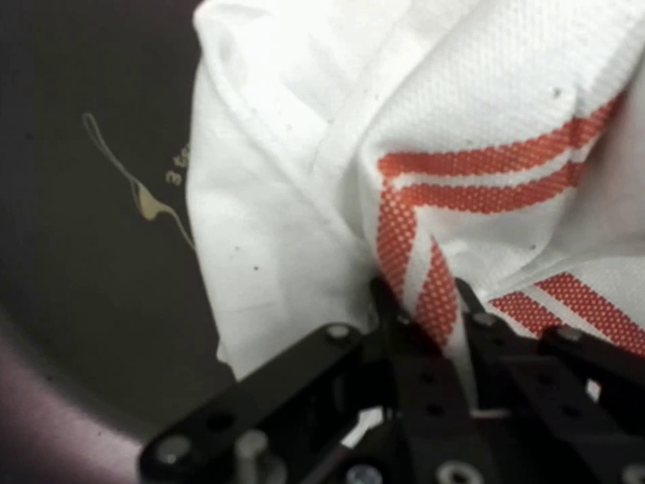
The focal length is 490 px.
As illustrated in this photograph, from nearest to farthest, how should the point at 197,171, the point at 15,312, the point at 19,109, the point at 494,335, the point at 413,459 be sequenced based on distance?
the point at 413,459
the point at 494,335
the point at 197,171
the point at 19,109
the point at 15,312

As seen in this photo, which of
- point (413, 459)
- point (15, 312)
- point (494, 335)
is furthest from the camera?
point (15, 312)

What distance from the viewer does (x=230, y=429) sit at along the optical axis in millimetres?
89

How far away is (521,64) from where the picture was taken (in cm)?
13.6

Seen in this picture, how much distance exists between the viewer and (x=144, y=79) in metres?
0.169

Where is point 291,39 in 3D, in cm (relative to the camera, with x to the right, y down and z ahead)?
(-1.0, -6.2, 15.1)

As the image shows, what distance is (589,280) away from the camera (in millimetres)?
172

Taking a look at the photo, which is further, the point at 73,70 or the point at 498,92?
the point at 73,70

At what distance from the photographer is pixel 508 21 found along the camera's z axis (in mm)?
135

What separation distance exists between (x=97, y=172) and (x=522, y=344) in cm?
15.3

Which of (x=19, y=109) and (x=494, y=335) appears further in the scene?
(x=19, y=109)

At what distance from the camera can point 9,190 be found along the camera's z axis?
0.611ft

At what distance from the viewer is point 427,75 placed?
141 mm

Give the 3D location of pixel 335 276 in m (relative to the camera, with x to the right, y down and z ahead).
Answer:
(0.004, 0.011, 0.157)

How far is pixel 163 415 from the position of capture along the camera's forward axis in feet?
0.701

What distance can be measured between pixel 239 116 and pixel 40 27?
0.265 ft

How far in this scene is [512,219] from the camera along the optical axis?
15.5cm

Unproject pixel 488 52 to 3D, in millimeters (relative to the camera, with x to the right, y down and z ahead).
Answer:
(46, -52, 136)

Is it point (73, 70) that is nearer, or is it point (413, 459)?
point (413, 459)

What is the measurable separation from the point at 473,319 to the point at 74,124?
150mm

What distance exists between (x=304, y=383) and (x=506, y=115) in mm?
93

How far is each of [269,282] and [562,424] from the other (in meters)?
0.095

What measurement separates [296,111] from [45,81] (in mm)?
92
